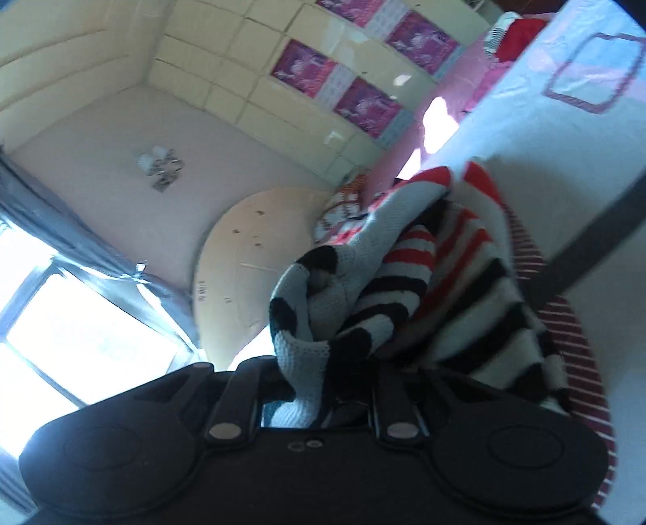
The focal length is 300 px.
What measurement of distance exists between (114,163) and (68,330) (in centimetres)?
115.8

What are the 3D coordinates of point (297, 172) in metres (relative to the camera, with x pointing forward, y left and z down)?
(2.573, 0.175, -0.909)

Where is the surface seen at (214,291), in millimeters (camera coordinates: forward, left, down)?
(1488, 524, 83)

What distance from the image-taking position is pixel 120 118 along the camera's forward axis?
183.2 cm

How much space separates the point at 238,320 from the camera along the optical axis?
1468 mm

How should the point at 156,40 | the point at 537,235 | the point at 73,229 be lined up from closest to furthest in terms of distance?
the point at 537,235 < the point at 73,229 < the point at 156,40

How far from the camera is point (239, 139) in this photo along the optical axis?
7.987 feet

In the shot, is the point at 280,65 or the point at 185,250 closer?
the point at 185,250

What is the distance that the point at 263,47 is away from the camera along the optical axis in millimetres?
1949

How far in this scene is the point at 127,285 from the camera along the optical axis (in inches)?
51.18

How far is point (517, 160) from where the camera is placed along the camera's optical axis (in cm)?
19.1

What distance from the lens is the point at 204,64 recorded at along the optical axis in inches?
82.25

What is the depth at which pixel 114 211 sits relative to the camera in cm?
146.4

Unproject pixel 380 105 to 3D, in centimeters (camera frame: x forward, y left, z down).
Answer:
(215.8, -51.6, -138.8)

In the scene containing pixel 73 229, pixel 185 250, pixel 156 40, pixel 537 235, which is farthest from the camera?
pixel 156 40

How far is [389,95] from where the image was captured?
2079 mm

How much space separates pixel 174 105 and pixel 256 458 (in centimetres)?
303.9

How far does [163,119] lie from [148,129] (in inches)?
8.53

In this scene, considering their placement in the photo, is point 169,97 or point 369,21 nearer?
point 369,21

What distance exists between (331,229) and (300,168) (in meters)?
1.077

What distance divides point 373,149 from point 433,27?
4.036ft

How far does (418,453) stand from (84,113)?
111.71 inches
